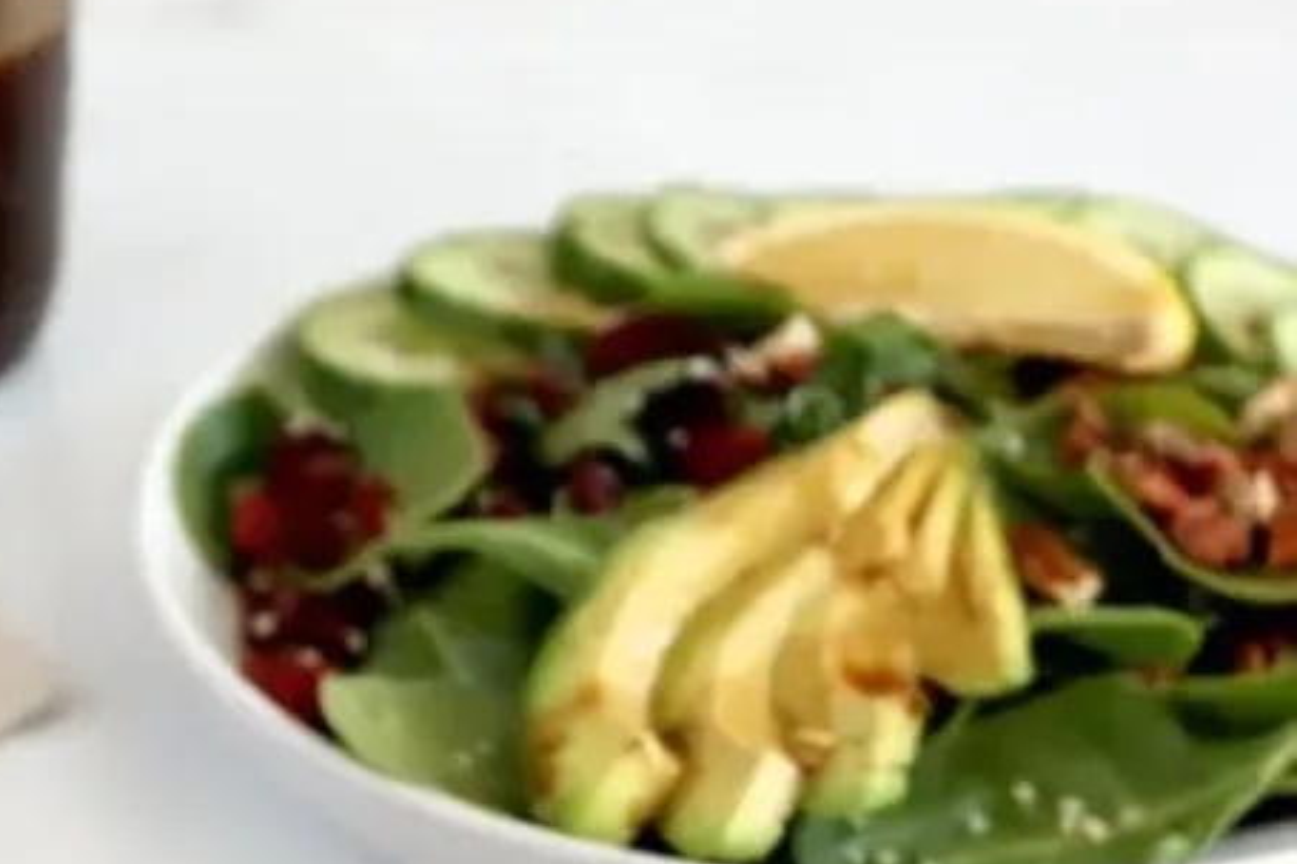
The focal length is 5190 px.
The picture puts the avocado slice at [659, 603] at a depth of 77 cm.
